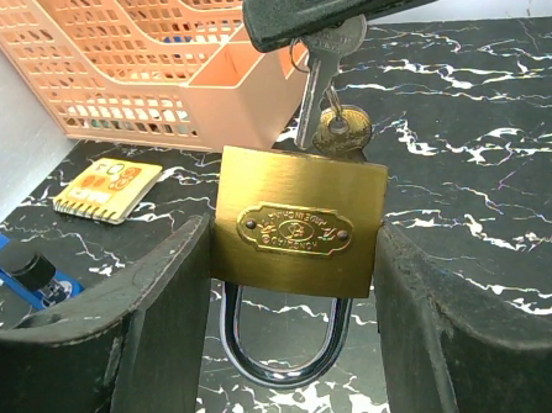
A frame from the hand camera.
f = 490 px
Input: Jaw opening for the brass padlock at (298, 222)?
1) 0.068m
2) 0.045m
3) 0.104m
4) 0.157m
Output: 2
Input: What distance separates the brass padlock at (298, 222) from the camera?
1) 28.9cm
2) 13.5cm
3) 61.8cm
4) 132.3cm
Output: 2
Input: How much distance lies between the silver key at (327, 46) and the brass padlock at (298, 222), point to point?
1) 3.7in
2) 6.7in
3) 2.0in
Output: 3
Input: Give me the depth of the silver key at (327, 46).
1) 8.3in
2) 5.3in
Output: 2
